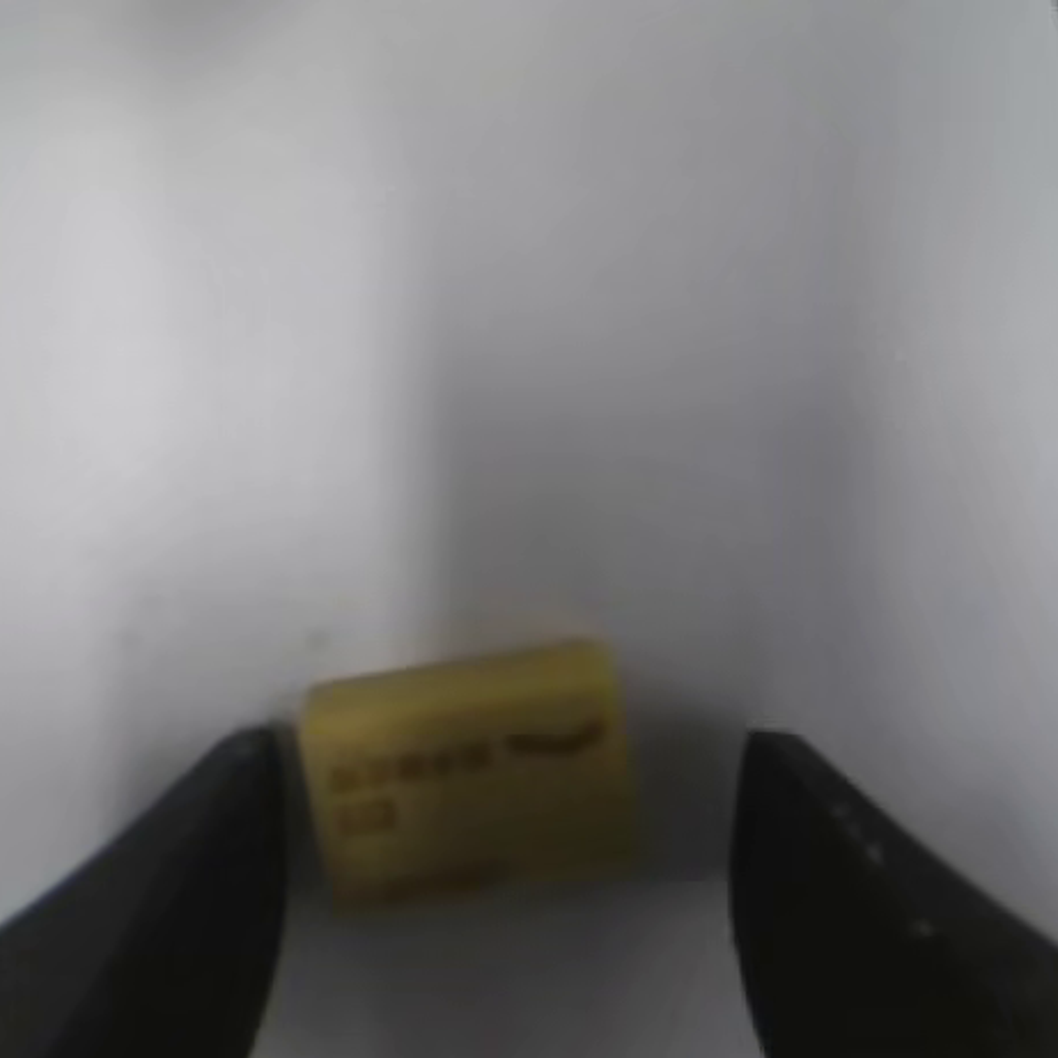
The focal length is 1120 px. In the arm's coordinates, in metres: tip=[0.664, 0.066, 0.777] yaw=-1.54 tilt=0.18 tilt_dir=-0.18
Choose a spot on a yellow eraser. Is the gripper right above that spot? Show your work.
Yellow eraser: at (471, 774)
Spot straight below the gripper: (505, 818)
Gap right in the picture: about -0.004 m
Gap up in the picture: about 0.006 m
Picture right, in the arm's axes = (cos(yaw), sin(yaw)) = (cos(-1.54), sin(-1.54)) = (0.031, -1.000)
Picture up, in the arm's axes = (-sin(yaw), cos(yaw)) = (1.000, 0.031)
Move = gap right * picture right + gap up * picture up = -0.004 * (0.031, -1.000) + 0.006 * (1.000, 0.031) = (0.006, 0.004) m
New position = tip + move = (0.664, 0.066) + (0.006, 0.004) = (0.670, 0.070) m
Distance to move = sqrt(0.006^2 + 0.004^2) = 0.007 m
Lined up (within 0.02 m)? 0.007 < 0.02, so yes
